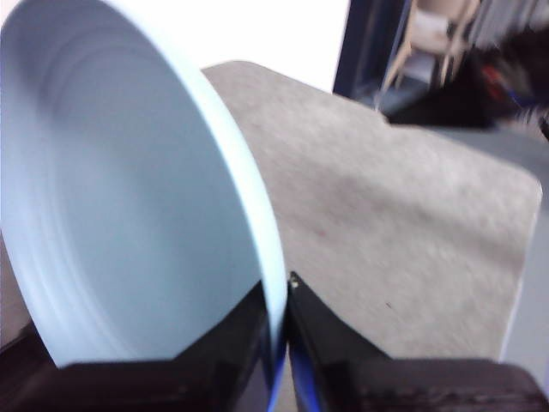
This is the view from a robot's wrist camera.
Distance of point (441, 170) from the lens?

76.3 cm

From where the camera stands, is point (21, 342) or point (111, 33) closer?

Point (111, 33)

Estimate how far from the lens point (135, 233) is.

19.1 cm

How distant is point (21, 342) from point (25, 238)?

20.7 cm

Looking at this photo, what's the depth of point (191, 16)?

91.4 cm

